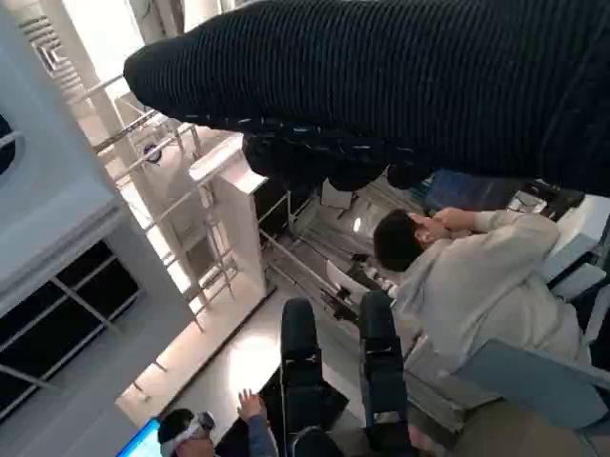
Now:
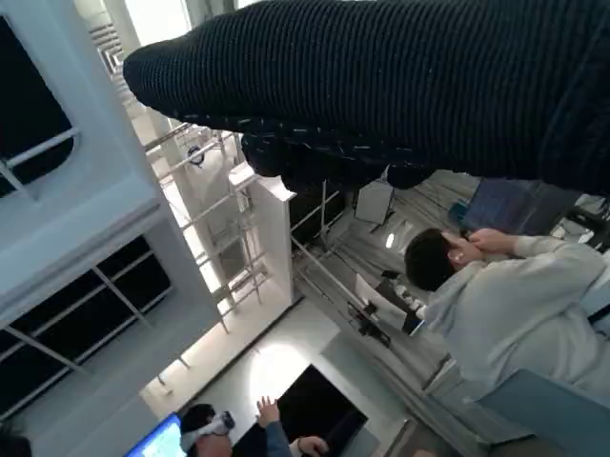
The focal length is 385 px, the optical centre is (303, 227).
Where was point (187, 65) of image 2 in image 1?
on the gripper
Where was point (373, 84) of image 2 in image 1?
on the gripper
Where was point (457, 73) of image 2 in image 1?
on the gripper
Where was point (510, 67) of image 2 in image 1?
on the gripper
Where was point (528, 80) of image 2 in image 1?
on the gripper
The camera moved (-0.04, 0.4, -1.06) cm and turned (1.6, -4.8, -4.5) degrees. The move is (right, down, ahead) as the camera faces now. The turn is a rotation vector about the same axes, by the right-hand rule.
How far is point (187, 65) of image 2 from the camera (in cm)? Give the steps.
Match in image 1: it moves with the camera, so can't triangulate
Depth ≈ 8.2 cm
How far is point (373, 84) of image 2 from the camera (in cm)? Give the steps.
Match in image 1: it moves with the camera, so can't triangulate
Depth ≈ 6.5 cm
